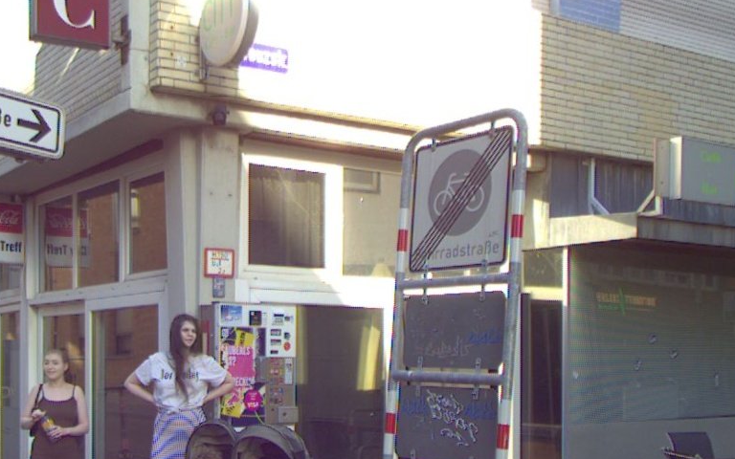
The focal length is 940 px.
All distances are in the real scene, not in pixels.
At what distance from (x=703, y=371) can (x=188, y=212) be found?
19.3 ft

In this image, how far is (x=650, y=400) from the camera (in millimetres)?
9389

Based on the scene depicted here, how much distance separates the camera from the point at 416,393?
4.37 m

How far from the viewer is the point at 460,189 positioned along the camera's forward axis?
440cm

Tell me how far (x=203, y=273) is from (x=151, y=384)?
3.26ft

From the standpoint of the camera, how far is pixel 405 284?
14.9ft

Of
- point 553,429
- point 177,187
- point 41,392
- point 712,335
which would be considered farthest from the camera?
point 712,335

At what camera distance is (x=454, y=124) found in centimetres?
452

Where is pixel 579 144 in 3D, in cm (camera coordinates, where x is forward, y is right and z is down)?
(894, 181, -68)

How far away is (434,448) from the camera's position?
4190 mm

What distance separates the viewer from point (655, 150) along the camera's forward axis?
28.4ft

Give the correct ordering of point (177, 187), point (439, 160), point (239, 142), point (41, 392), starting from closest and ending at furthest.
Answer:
point (439, 160) < point (41, 392) < point (177, 187) < point (239, 142)

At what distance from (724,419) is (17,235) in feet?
24.3

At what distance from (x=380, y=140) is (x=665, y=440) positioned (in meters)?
5.08

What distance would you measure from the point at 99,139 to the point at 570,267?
14.5ft

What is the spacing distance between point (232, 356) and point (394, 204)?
2298 mm

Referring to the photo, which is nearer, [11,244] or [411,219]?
[411,219]

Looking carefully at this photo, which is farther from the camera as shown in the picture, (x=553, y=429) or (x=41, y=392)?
(x=553, y=429)

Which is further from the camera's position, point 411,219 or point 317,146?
point 317,146

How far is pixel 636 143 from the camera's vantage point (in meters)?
9.50

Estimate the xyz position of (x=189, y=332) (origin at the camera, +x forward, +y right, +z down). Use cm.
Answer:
(616, -119, 64)

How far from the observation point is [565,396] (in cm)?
860

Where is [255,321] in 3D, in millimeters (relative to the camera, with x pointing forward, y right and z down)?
(6673, -805, 624)
